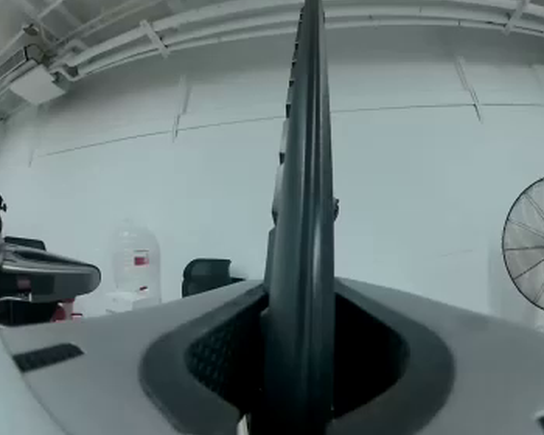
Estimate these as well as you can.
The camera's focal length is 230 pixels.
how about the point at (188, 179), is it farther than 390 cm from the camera No.
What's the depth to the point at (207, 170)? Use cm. ~165.1 cm.
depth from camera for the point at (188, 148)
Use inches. ~67.4 in.
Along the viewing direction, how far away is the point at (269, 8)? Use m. ~1.203 m.
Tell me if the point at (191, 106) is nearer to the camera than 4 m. Yes.
